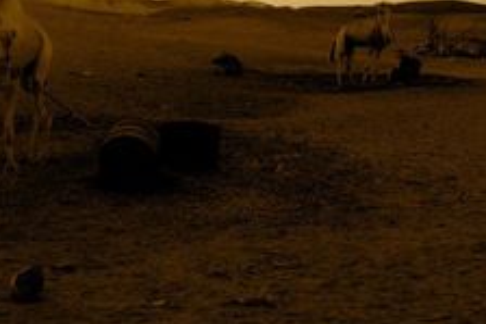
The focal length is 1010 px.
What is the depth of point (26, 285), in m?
8.363
